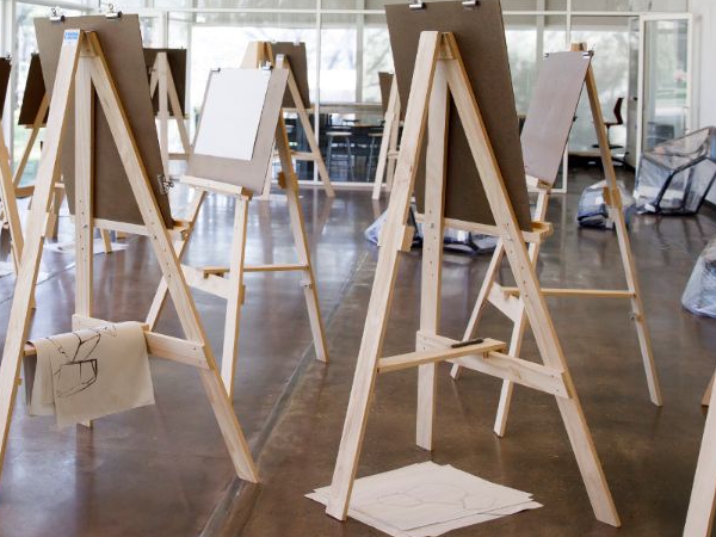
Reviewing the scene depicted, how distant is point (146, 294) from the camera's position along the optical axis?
6865 millimetres

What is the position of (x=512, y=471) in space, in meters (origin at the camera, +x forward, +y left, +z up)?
(4.08, -0.47, -0.63)

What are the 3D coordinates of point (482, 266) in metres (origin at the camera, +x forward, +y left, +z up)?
(8.35, -0.78, 0.01)

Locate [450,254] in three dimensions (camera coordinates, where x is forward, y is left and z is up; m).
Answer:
(8.78, -0.60, 0.09)

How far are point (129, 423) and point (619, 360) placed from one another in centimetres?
227

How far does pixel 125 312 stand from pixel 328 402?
1.90 metres

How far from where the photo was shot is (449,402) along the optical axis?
4.89 meters

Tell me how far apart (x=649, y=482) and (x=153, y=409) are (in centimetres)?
171

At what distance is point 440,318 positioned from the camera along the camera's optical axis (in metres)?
6.57

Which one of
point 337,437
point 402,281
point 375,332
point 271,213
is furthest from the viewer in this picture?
point 271,213

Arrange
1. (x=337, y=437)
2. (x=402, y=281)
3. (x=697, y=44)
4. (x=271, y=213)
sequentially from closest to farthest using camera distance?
(x=337, y=437)
(x=402, y=281)
(x=271, y=213)
(x=697, y=44)

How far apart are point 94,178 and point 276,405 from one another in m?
1.16

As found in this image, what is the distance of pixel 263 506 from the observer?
362 centimetres

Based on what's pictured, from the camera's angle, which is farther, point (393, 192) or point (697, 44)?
point (697, 44)

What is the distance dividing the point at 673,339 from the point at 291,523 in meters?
3.11

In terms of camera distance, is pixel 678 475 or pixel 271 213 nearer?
pixel 678 475

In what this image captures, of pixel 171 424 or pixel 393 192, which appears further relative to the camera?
pixel 171 424

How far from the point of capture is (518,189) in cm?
367

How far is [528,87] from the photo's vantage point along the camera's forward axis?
15236mm

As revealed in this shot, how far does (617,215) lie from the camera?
5.04 meters

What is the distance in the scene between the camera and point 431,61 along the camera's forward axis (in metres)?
3.57

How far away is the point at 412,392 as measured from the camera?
5.03 m

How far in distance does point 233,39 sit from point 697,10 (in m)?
4.88
